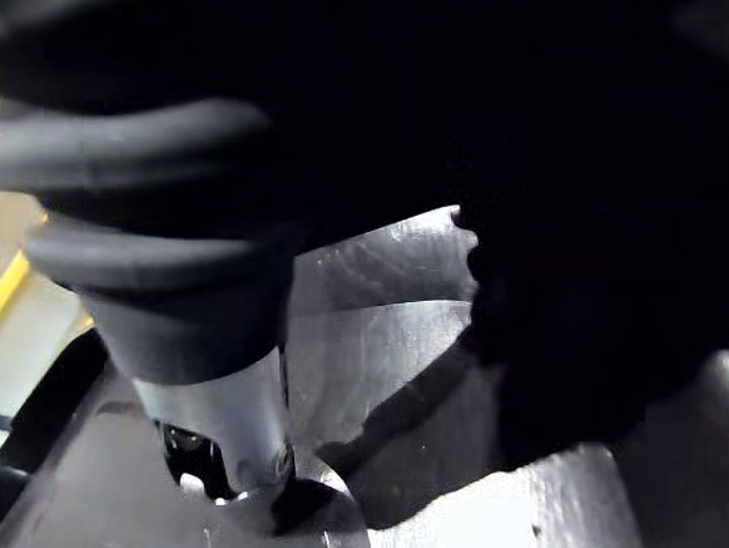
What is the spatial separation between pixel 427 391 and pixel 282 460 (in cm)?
6.0

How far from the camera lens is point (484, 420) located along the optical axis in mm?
128

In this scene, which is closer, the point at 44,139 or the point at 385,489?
the point at 44,139

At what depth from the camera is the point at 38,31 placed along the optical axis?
0.049 meters

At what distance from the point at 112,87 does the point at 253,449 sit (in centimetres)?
6.9

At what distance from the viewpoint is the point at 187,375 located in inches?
2.49

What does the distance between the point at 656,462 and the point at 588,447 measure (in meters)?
0.023

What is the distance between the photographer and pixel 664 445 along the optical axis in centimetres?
10.5

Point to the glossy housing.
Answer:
(490,532)

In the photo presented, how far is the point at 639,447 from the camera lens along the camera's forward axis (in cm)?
10.6

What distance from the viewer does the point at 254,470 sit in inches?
3.26

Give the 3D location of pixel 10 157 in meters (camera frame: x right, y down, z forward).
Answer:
(-0.047, -0.016, 0.050)

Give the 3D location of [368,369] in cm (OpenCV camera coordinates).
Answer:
(0.2, 3.6, 14.3)

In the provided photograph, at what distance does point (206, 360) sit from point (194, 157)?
33 millimetres

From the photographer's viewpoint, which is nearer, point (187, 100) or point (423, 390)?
point (187, 100)

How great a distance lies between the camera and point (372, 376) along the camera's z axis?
0.462ft

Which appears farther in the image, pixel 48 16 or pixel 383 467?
pixel 383 467

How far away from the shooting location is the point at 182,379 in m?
0.064
